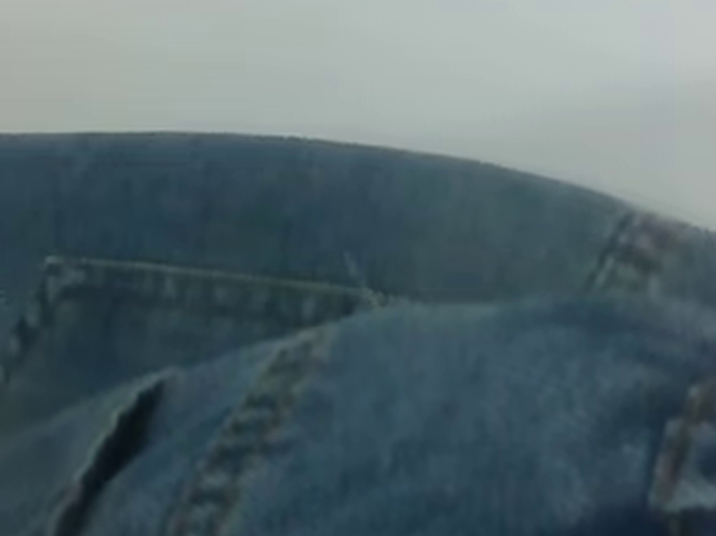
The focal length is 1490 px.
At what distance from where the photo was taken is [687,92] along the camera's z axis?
288 millimetres

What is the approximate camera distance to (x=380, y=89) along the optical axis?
333 mm

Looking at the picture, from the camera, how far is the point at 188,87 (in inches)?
14.58

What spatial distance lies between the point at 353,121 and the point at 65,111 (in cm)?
9.7

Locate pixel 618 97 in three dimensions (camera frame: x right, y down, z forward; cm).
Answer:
(5.1, -3.4, 29.7)

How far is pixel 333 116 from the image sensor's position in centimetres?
34.0

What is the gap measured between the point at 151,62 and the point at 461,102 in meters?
0.098

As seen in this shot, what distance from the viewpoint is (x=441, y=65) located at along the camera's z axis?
1.068 ft

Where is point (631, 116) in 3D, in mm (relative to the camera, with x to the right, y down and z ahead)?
(53, -29, 294)

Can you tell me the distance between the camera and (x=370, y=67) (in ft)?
1.107

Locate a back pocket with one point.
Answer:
[178,313]

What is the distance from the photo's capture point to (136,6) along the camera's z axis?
15.38 inches

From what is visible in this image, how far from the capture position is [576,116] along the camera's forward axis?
301 mm

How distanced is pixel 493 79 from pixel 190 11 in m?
0.098
